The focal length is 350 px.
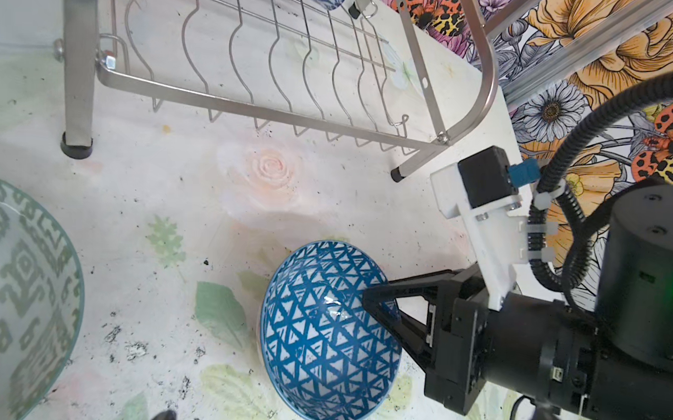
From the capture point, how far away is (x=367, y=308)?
0.900 feet

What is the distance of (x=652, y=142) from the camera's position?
1.979ft

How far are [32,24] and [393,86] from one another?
0.378 m

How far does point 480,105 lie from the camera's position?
1.113 feet

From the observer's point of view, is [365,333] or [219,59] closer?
[365,333]

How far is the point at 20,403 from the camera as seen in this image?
14.7cm

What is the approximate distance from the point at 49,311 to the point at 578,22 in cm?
86.5

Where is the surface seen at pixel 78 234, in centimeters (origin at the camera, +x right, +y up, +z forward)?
(-15.6, -1.5, 22.5)

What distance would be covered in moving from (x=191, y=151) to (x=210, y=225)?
59 millimetres

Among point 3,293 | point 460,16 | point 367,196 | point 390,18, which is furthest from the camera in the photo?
point 460,16

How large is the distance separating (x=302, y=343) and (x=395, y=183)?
0.229m

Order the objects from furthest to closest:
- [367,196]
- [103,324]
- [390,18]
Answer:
[390,18] → [367,196] → [103,324]

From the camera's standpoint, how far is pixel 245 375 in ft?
0.823

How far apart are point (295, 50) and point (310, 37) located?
0.030 m

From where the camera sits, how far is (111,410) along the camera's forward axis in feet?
0.664

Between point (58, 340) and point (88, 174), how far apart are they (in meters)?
0.114

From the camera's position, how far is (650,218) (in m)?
0.142

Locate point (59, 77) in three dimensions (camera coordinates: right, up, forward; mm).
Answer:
(-183, 82, 252)

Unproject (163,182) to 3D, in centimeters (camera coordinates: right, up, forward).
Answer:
(-12.4, 1.8, 26.6)

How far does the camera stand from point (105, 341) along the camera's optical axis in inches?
8.38

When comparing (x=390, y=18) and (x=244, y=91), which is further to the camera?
(x=390, y=18)

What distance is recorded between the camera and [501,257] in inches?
8.49

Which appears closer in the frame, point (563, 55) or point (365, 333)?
point (365, 333)
